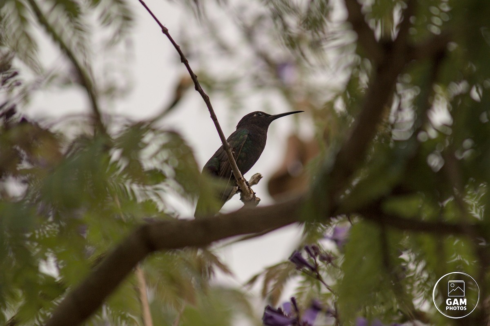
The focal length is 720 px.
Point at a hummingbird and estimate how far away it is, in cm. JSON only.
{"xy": [242, 155], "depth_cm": 63.6}
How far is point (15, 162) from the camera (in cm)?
32.9
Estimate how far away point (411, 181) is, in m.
0.249
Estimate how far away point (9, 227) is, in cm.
28.1
